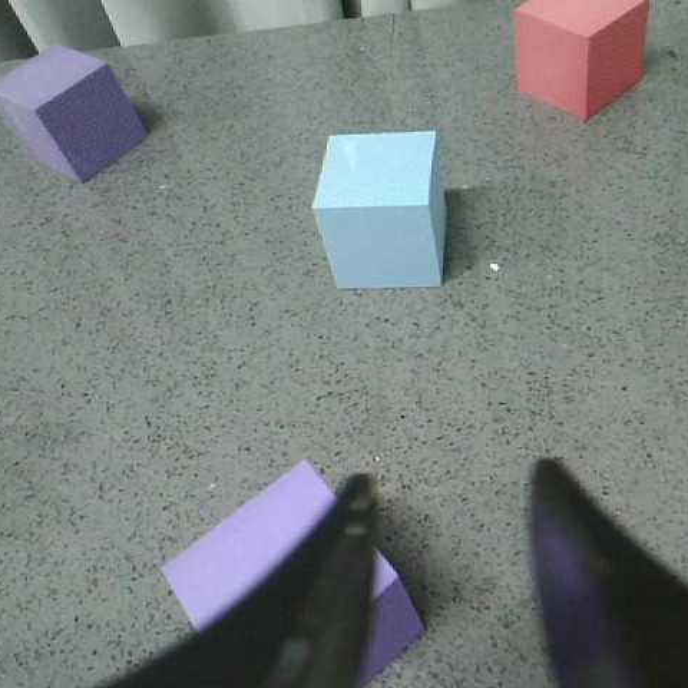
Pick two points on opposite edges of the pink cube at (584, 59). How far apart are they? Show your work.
Real size ≈ 8.4 cm
Endpoints: (518, 59), (642, 59)
Apparent size = 642 - 518 = 124 px
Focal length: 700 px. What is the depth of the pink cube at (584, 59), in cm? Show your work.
Depth = focal length * real size / apparent size = 700 * 8.4 / 124 = 47.4 cm
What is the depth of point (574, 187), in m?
0.435
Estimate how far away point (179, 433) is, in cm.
35.3
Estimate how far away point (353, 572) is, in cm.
8.9
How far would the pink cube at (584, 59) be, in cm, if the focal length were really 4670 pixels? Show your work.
Depth = focal length * real size / apparent size = 4670 * 8.4 / 124 = 316.4 cm
